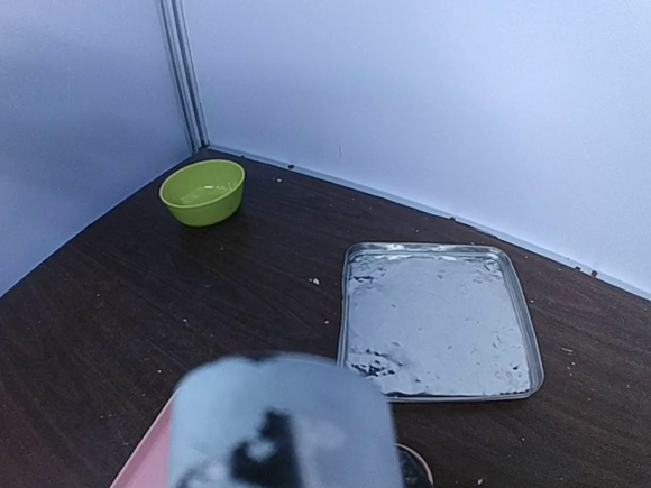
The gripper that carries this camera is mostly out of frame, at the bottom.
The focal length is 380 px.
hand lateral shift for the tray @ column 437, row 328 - right: 0.114 m
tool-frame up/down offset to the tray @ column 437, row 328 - down: 0.104 m
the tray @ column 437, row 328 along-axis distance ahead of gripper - 0.231 m
